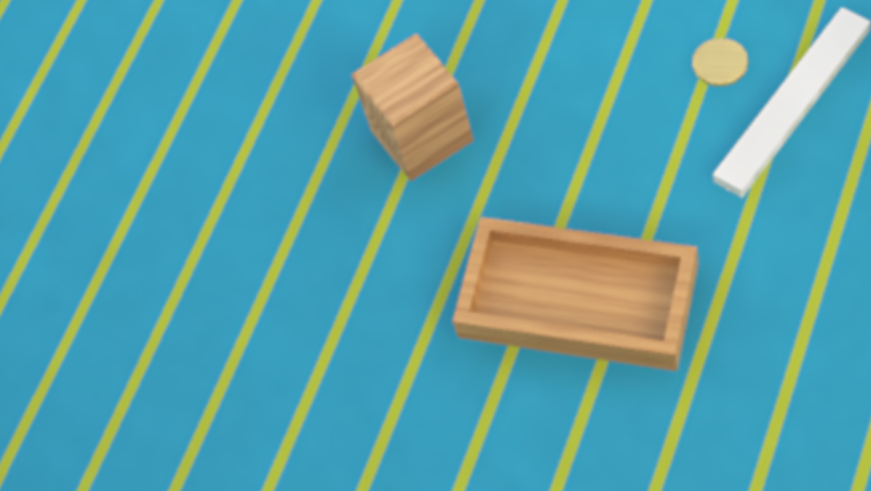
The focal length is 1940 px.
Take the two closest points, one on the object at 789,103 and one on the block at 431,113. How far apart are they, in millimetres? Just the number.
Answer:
89
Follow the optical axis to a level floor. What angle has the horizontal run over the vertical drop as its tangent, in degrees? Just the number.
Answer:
30
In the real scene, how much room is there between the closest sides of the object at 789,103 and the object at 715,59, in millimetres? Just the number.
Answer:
16
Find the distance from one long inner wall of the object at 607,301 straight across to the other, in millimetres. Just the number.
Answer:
32
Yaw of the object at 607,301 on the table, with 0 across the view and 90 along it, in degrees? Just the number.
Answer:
14
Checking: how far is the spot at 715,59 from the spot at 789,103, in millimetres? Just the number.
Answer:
34
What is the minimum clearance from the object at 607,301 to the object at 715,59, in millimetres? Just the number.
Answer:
73
